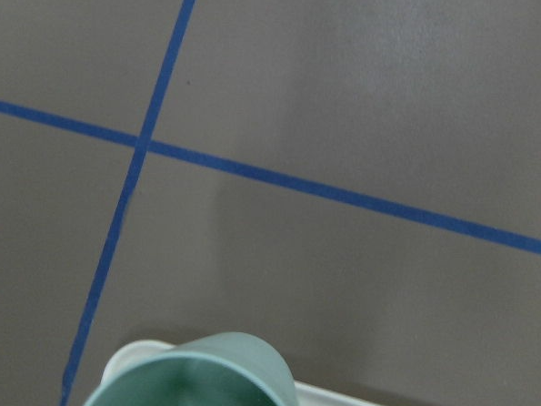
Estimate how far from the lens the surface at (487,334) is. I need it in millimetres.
294 mm

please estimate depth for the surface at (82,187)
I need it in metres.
0.335 m

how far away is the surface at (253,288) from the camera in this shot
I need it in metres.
0.314 m

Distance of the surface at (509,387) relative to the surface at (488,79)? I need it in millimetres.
218 mm

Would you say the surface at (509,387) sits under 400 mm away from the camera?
yes

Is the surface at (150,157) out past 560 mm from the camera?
no

